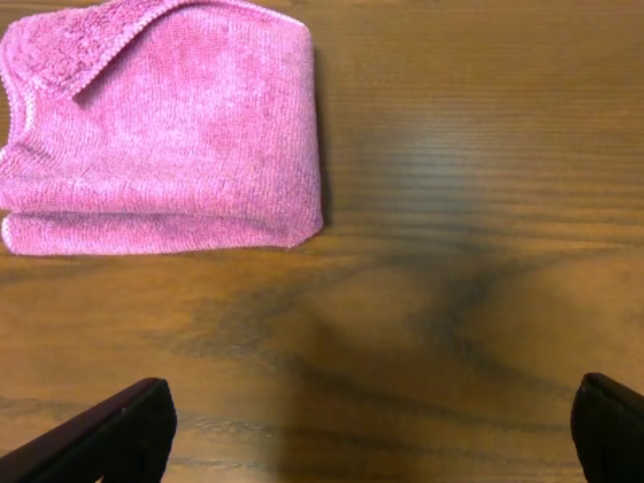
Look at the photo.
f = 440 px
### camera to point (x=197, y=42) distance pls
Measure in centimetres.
21.1 centimetres

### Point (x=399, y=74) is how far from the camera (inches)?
10.1 inches

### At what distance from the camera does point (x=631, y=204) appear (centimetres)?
20.8 centimetres

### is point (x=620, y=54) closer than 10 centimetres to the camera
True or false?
False

